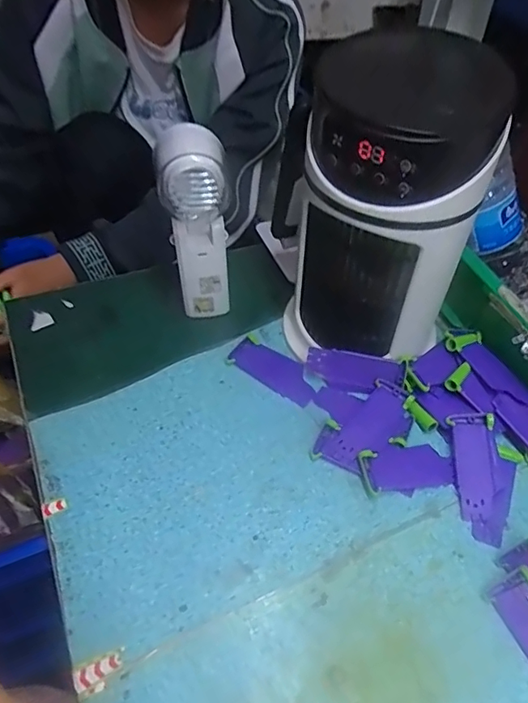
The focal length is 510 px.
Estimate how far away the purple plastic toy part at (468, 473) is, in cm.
41.5
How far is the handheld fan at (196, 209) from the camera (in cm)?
45.0
